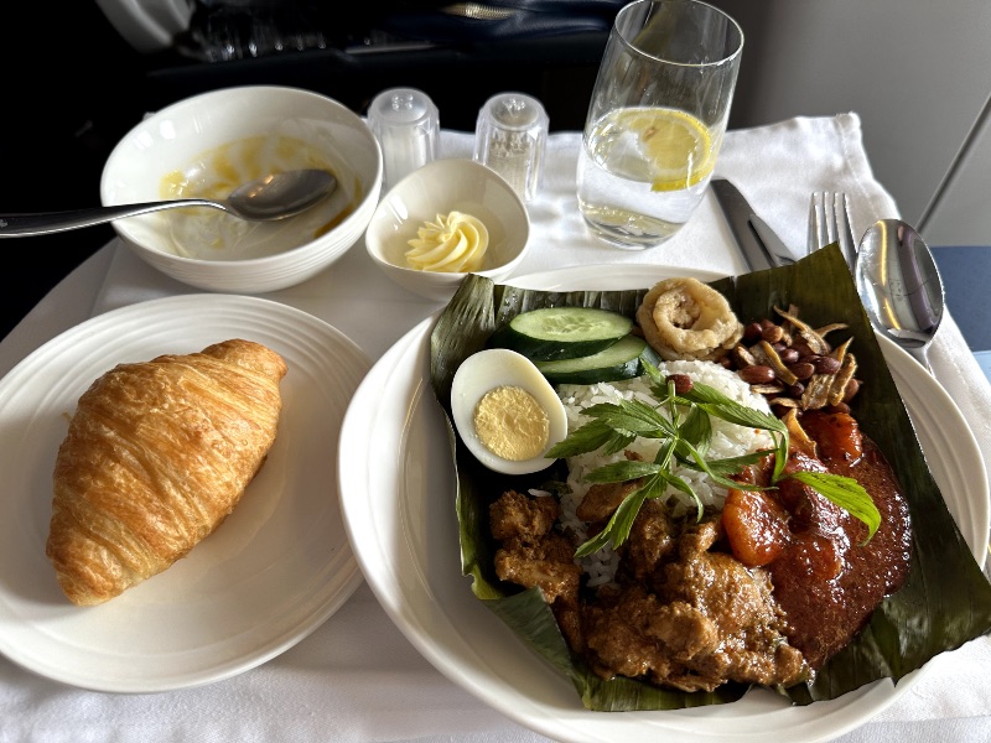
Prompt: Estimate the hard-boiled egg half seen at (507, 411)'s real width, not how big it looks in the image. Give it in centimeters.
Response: 4.0 centimeters

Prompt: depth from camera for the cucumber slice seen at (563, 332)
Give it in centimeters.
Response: 40.8 centimeters

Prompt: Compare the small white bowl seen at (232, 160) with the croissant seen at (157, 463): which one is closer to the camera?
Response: The croissant

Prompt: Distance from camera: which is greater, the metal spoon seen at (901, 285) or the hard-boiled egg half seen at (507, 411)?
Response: The metal spoon

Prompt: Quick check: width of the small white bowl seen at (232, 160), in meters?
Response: 0.128 meters

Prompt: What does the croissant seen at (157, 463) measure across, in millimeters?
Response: 66 millimeters

